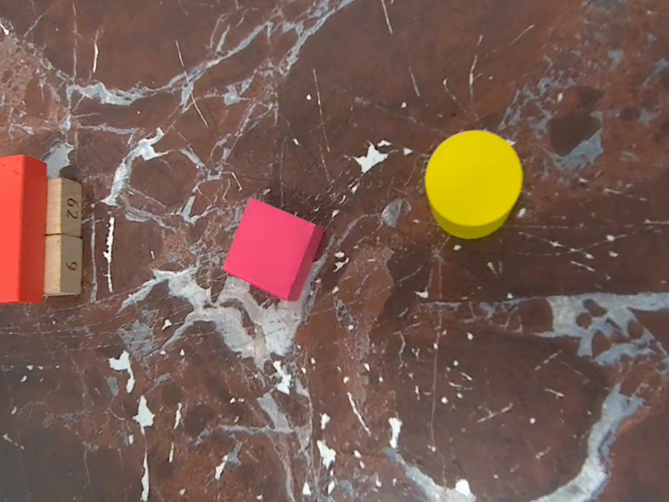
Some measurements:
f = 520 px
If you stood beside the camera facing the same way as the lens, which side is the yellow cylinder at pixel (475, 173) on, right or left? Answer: right
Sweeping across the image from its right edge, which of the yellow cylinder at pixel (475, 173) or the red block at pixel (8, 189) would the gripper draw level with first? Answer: the yellow cylinder
